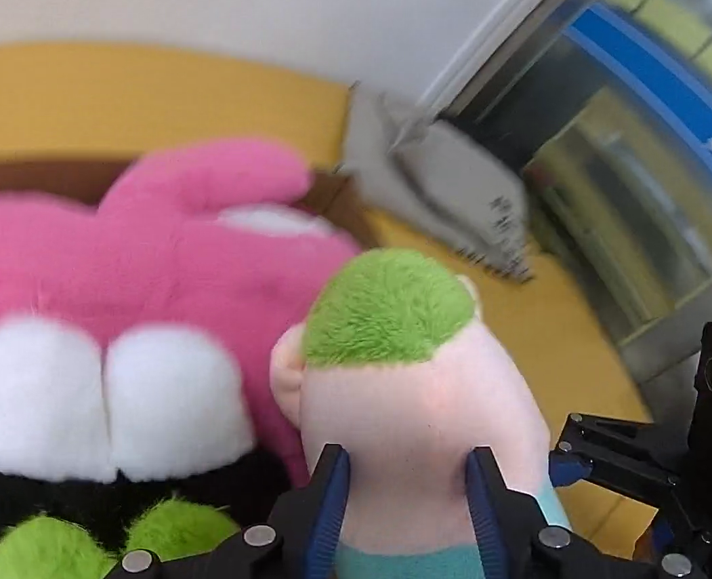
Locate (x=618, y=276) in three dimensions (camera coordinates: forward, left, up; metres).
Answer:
(0.630, -0.461, 0.035)

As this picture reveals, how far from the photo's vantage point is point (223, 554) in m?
0.07

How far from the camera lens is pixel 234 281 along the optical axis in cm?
16.9

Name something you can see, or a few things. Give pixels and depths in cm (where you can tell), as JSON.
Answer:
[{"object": "big pink plush", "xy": [86, 278]}, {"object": "plush pig doll", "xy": [411, 413], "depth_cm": 11.8}]

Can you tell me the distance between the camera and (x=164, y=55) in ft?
1.62

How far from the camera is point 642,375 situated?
59.4cm

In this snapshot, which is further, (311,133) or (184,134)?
(311,133)

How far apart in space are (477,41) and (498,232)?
445mm

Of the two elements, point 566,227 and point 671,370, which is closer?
point 671,370

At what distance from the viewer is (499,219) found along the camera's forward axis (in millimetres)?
560

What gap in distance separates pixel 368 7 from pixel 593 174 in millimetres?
494

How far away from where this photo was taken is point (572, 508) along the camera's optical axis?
13.61 inches

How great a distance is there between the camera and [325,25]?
0.58 meters

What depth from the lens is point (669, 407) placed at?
55.2 cm

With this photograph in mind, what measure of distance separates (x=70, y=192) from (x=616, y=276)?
2.512ft

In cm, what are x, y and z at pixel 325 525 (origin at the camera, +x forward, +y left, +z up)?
(8.2, 0.8, -5.2)

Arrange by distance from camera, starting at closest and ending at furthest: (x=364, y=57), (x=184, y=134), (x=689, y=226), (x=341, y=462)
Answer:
1. (x=341, y=462)
2. (x=184, y=134)
3. (x=689, y=226)
4. (x=364, y=57)

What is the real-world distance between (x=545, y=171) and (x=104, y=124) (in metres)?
0.74
